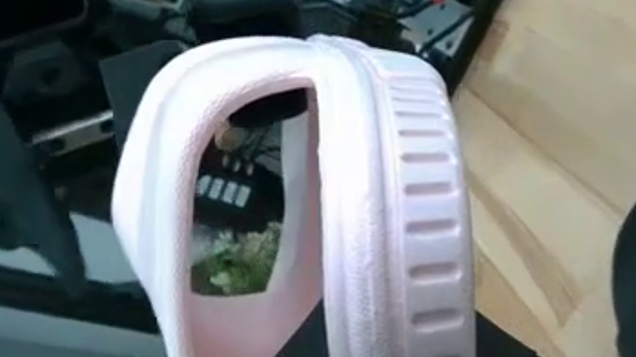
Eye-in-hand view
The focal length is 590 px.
Find the depth of the spot at (82, 28). Round it. 22 centimetres
Farther one, the spot at (565, 173) or the spot at (334, 325)? the spot at (565, 173)
Measure how much further back the spot at (28, 341) is relative to the spot at (543, 97). Round it. 376 centimetres
How far is the spot at (297, 346) from me, looking through this camera? Round it. 8 centimetres
Find the distance between the spot at (469, 334) and the camera. Round it. 7 centimetres
